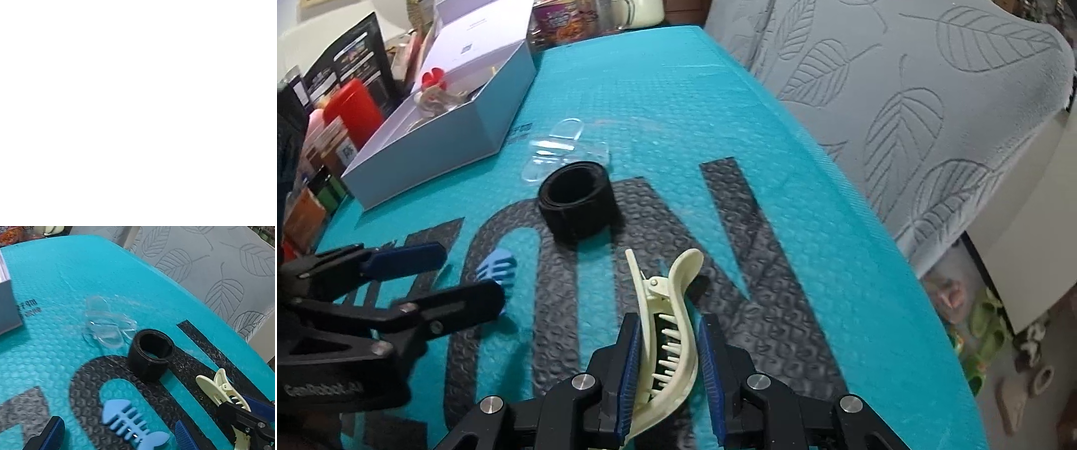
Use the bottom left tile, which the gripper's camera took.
Depth of the spot at (84, 326) from the viewer (centimeters)? Digits only.
18.6

Depth of the spot at (159, 373) from the viewer (centimeters)? Digits only.
15.3

Depth of the spot at (62, 363) from the viewer (centimeters)? Digits only.
14.8

Depth of the spot at (242, 374) from the viewer (centimeters)? Digits only.
19.7

Depth of the spot at (187, 422) from the viewer (centimeters)? Digits only.
10.1

